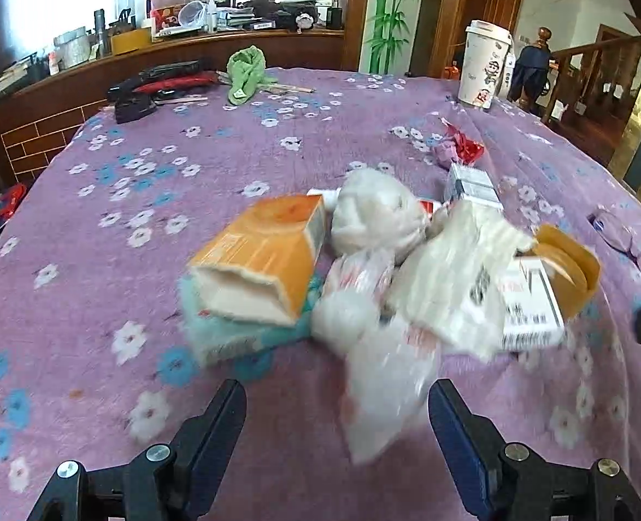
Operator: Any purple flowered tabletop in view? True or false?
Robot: true
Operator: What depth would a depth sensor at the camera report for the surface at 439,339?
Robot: 0.120 m
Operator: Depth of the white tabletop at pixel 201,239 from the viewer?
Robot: can't see any white tabletop
